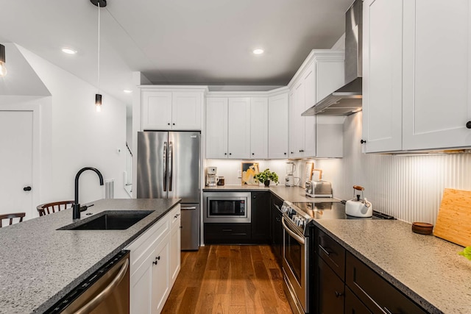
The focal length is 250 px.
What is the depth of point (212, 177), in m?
4.324
